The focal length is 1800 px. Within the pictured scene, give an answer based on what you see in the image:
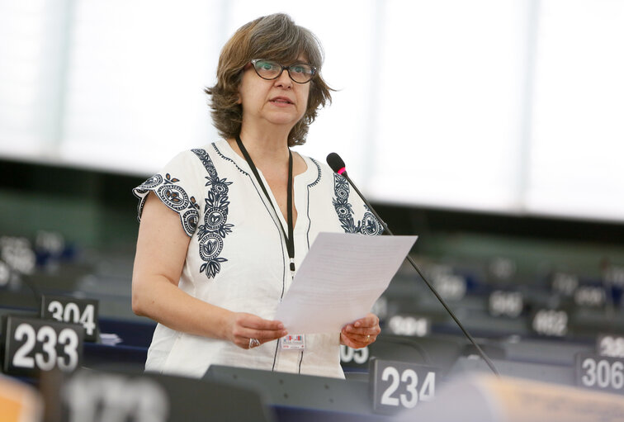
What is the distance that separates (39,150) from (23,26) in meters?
1.19

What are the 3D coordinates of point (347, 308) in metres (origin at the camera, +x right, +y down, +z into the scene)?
(0.07, 0.20, 3.65)

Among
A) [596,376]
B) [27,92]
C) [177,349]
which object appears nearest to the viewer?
[177,349]

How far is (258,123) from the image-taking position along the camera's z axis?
4.12 metres

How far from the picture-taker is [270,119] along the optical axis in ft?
13.2

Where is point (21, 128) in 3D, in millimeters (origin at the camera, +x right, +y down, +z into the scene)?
(-2742, -780, 16969)

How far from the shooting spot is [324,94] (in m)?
4.47

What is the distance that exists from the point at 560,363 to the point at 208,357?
8.81 ft

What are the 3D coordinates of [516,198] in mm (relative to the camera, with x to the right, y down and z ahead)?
(2114, -128, 18578)

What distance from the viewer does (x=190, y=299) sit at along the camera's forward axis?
11.7 feet

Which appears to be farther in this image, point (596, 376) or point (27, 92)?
point (27, 92)

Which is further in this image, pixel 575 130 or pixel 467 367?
pixel 575 130

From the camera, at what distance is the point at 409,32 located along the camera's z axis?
733 inches

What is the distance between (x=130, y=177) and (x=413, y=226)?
308 cm

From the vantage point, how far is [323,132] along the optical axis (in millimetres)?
17937

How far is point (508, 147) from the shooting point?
18.6 m

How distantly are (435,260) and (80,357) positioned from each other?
51.7 ft

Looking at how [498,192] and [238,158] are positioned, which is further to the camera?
[498,192]

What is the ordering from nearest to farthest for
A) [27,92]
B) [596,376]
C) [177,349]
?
[177,349], [596,376], [27,92]

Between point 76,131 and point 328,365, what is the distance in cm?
1368

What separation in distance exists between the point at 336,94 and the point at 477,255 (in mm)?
3287

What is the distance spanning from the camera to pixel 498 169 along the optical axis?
18.6m

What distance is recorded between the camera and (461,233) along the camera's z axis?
1966 cm
